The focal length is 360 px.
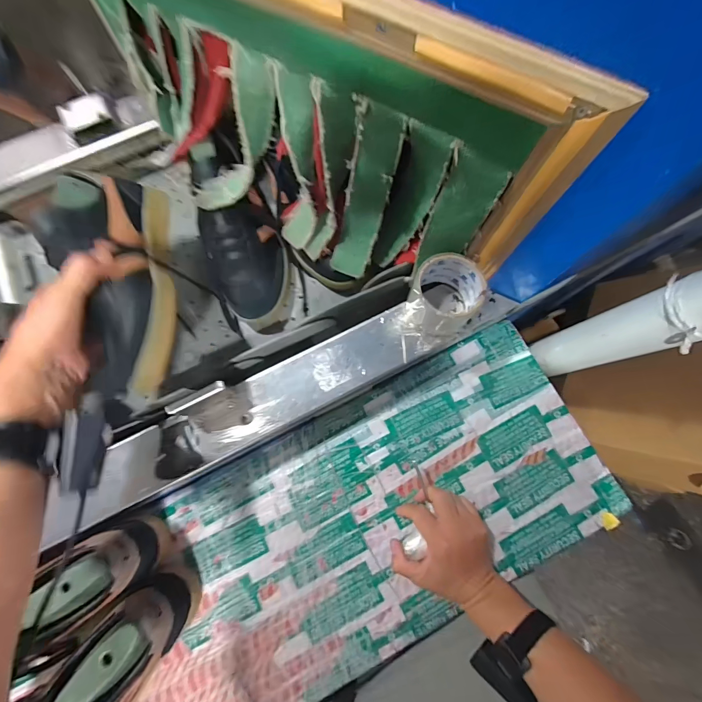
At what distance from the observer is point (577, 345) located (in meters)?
0.505

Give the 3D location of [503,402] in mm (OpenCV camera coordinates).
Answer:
(232, 78, 550)

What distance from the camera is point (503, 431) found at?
0.538 metres

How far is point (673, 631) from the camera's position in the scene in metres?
1.103

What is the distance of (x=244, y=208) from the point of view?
499mm

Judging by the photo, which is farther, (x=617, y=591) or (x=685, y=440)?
(x=617, y=591)

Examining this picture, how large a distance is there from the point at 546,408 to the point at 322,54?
528 mm

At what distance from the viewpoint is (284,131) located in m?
0.391

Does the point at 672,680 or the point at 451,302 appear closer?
the point at 451,302

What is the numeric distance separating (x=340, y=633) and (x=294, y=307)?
446 millimetres

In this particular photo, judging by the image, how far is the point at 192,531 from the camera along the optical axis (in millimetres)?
506

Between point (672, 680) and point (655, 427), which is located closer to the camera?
point (655, 427)

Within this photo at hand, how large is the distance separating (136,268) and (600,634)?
5.042 feet

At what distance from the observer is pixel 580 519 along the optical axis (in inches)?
20.11

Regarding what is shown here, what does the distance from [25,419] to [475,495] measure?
1.719 ft

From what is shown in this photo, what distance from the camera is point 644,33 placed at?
0.309 m

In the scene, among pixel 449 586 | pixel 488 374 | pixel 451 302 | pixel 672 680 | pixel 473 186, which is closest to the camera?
pixel 473 186

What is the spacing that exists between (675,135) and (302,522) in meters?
0.580

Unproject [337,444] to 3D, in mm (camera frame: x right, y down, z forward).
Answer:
(-21, 137, 531)

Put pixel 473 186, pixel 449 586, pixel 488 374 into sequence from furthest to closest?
pixel 488 374 → pixel 449 586 → pixel 473 186

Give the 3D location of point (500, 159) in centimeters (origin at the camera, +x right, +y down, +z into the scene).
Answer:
(13.5, -17.2, 32.5)

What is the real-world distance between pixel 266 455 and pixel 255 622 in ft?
0.701

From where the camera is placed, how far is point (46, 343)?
1.067 ft
